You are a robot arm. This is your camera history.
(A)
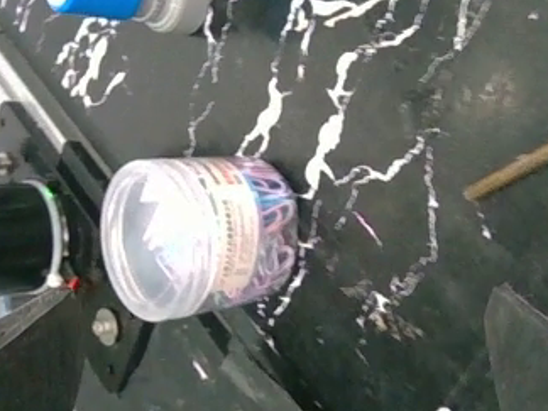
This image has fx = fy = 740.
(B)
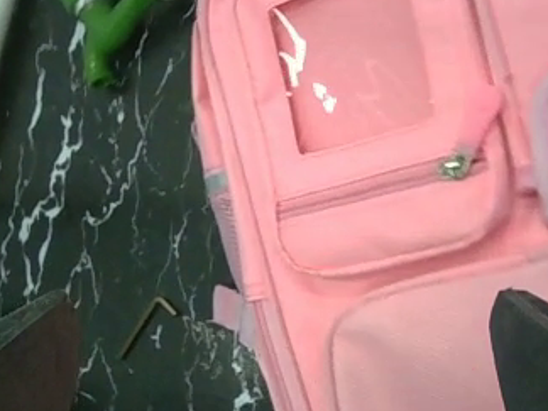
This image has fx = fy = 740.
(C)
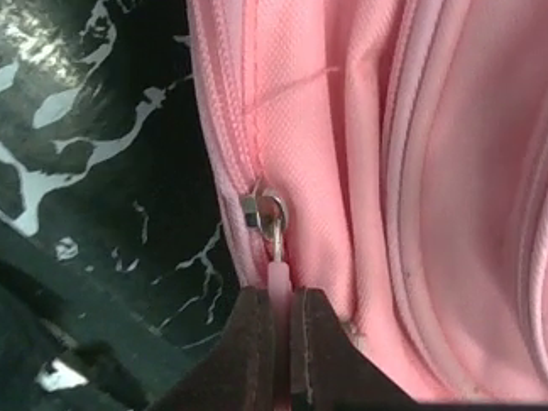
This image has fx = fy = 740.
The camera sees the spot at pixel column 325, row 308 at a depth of 13 cm.
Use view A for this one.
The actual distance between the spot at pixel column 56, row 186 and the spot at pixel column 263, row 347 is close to 18 cm.
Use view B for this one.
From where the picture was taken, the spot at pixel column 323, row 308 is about 35 cm away.
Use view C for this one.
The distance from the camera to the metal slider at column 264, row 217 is 14 cm.
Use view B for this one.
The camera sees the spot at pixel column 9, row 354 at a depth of 11 cm.
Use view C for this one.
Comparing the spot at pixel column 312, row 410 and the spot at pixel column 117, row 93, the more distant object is the spot at pixel column 117, row 93.
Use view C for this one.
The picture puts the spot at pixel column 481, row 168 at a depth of 16 cm.
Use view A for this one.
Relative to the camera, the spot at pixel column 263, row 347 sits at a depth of 31 cm.
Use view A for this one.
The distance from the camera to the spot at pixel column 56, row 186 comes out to 42 cm.
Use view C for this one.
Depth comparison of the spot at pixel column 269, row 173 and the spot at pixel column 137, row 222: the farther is the spot at pixel column 137, row 222.
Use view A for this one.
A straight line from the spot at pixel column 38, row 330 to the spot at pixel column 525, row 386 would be 8 cm long.
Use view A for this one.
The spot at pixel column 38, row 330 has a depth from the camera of 12 cm.
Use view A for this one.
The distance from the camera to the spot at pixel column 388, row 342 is 26 cm.
